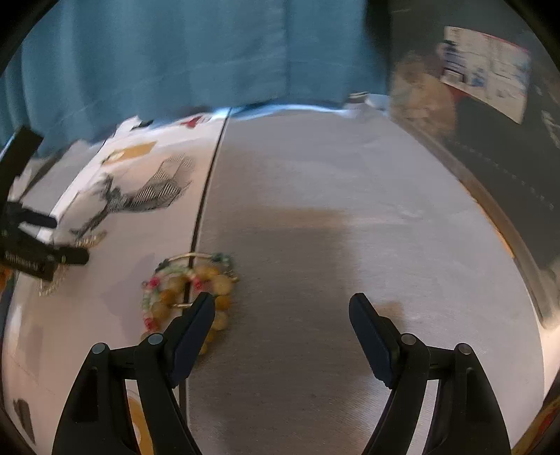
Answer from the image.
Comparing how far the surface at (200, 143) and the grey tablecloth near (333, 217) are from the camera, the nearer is the grey tablecloth near (333, 217).
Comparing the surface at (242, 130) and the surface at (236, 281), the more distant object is the surface at (242, 130).
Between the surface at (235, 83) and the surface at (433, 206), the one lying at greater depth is the surface at (235, 83).
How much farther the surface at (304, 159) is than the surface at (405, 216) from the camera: 0.069 m.
